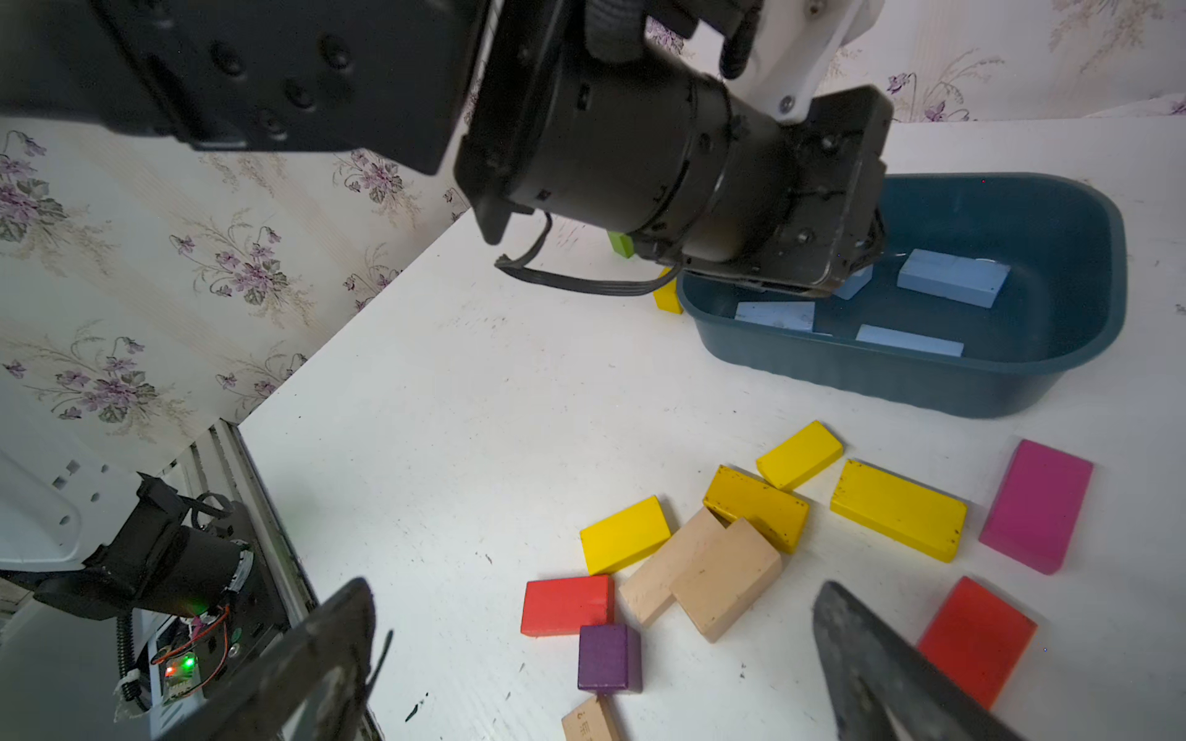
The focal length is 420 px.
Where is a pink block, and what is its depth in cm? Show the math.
Position in the image: (1027, 531)
Edges: (1016, 559), (1062, 452)
Apparent size = √((1062 − 1016)² + (559 − 452)²) = 116 px
True size ≈ 6.2 cm
Depth = focal length × true size / apparent size = 420 × 6.2 / 116 = 22.4 cm
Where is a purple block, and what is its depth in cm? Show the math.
Position in the image: (611, 646)
Edges: (579, 659), (640, 659)
Apparent size = 640 − 579 = 61 px
True size ≈ 3.5 cm
Depth = focal length × true size / apparent size = 420 × 3.5 / 61 = 24.1 cm
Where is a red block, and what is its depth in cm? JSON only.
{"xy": [978, 636], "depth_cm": 19.7}
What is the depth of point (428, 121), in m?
0.10
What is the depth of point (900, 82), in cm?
47.8
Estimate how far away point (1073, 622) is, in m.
0.20
